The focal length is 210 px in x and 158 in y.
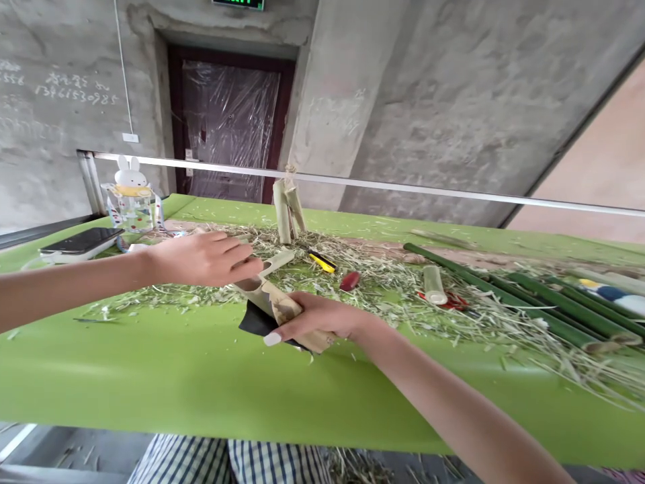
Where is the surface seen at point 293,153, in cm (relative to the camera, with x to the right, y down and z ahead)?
(-22.5, -91.3, 165.6)

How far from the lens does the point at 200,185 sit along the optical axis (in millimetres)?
1953

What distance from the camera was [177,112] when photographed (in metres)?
1.538

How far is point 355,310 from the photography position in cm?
25.6

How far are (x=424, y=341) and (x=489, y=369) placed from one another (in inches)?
2.98

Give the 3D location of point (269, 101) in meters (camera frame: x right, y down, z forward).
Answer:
(-0.438, -1.561, 1.719)

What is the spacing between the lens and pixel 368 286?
494mm

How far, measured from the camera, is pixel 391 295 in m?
0.482

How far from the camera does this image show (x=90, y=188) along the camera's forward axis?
581mm

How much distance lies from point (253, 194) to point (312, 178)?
159.2 cm

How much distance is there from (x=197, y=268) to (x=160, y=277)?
0.040m

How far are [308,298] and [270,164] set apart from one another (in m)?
2.010

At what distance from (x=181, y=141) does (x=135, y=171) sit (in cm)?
174.4

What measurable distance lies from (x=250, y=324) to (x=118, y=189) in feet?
1.905

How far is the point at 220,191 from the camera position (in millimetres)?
2039

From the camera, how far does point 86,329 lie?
0.211 m

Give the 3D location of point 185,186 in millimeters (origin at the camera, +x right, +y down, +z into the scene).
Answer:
(-1399, -764, 1947)

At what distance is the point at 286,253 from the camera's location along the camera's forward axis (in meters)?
0.511
